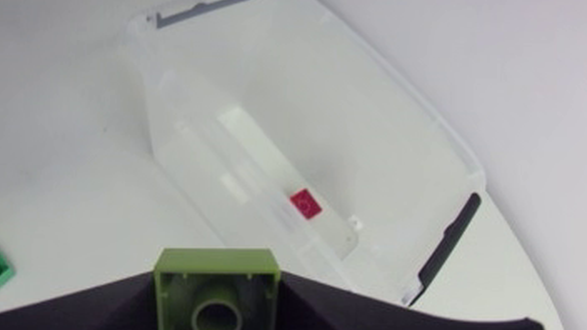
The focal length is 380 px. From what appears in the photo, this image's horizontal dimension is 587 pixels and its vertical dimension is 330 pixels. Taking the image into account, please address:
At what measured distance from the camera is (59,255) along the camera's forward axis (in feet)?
1.00

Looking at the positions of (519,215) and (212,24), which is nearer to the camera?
(212,24)

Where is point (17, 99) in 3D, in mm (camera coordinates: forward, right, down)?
(367, -330, -86)

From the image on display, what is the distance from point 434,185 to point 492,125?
28.4 centimetres

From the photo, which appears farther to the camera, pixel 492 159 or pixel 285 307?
pixel 492 159

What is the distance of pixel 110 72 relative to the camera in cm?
43.5

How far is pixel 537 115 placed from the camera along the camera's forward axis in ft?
1.56

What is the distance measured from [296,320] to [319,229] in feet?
1.17

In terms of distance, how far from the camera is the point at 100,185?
1.172ft

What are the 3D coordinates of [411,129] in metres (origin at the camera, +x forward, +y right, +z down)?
(0.337, 0.109, -0.033)

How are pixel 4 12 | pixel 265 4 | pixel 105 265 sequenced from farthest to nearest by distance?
pixel 4 12 > pixel 265 4 > pixel 105 265

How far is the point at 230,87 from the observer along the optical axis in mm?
434

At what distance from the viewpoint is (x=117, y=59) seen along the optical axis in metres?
0.45

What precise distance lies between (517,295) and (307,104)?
1.456 feet

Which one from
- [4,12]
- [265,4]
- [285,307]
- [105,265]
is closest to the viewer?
[285,307]

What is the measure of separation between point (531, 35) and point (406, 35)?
21.9 cm

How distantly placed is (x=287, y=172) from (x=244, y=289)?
35.6 centimetres

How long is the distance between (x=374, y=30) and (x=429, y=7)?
0.12 metres

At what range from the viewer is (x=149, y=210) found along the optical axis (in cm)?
36.5

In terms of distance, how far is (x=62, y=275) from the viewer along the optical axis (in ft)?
0.98

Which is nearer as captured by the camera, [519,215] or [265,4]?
[265,4]

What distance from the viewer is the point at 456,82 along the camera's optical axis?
0.56 metres

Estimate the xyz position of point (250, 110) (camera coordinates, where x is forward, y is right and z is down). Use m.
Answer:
(0.468, -0.052, -0.068)
